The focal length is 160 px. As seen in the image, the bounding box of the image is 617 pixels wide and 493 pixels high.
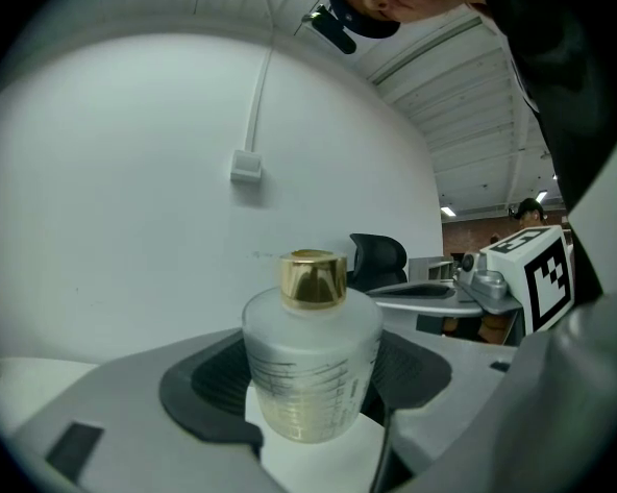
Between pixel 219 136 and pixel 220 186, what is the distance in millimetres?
193

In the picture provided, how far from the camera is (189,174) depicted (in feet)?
1.247

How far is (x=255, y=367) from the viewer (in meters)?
0.061

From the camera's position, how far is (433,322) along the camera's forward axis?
94mm

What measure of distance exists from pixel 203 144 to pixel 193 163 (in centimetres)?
7.9

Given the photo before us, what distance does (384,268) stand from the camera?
549 millimetres

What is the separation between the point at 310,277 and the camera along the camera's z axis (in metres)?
0.061

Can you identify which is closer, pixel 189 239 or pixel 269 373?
pixel 269 373

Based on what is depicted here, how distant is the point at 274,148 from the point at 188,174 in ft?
1.020

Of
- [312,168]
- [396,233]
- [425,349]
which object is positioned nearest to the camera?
[425,349]

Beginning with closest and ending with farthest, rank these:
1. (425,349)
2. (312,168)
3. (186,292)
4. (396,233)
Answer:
(425,349) → (186,292) → (312,168) → (396,233)

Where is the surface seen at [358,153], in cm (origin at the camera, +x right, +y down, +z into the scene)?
(25.1, -47.9, 72.3)

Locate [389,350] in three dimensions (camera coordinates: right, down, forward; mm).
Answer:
(37, 48, 59)

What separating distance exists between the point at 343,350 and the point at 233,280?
1.463ft

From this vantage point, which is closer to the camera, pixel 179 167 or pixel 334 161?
pixel 179 167

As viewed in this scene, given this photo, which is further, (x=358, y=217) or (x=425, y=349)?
(x=358, y=217)

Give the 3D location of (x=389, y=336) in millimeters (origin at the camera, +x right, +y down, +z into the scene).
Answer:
(37, 41, 61)

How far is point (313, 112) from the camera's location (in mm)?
619

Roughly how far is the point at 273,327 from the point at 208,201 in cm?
47.3

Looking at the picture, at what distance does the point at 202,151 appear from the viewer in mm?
402

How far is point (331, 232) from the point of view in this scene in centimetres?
60.3

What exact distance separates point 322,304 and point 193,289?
0.457 meters

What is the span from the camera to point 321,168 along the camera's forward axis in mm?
612
